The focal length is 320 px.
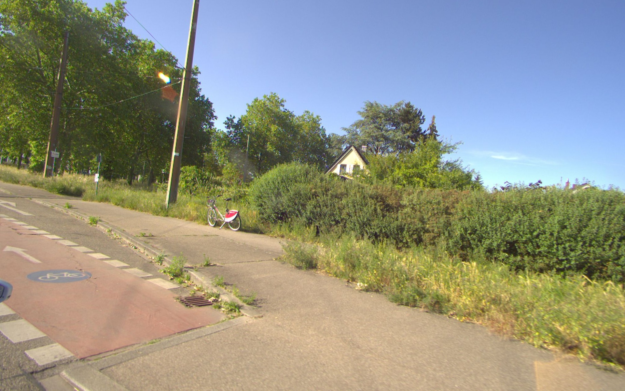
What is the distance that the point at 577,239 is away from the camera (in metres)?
6.78

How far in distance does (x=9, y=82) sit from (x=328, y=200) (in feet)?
90.2

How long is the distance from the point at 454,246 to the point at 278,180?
20.1 feet

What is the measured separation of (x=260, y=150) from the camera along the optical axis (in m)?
49.4

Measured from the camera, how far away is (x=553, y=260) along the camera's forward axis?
7080mm

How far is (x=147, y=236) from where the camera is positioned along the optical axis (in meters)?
8.35

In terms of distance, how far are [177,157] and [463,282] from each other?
12577 millimetres

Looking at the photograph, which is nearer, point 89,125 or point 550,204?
point 550,204

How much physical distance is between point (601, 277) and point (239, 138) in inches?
2139

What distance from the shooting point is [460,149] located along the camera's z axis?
44.3ft

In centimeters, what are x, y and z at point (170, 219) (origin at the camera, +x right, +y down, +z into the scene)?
(-549, 57, 1228)

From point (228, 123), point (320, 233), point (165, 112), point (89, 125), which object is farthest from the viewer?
point (228, 123)

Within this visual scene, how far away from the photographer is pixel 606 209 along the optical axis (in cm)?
684

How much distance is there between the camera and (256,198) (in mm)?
11675

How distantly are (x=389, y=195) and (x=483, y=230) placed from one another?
9.49ft

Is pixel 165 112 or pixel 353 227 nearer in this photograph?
pixel 353 227

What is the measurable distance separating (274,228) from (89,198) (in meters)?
12.6

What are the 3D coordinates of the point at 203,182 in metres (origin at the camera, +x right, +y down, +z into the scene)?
(-7.21, -1.35, 20.91)

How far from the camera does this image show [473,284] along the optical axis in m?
4.76

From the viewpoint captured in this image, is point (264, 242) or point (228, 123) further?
point (228, 123)

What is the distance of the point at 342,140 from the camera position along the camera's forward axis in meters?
47.1

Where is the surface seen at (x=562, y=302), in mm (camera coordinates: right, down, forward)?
(3339, 1274, 4318)

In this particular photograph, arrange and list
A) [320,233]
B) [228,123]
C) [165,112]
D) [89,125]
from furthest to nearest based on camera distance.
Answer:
[228,123] > [165,112] > [89,125] > [320,233]
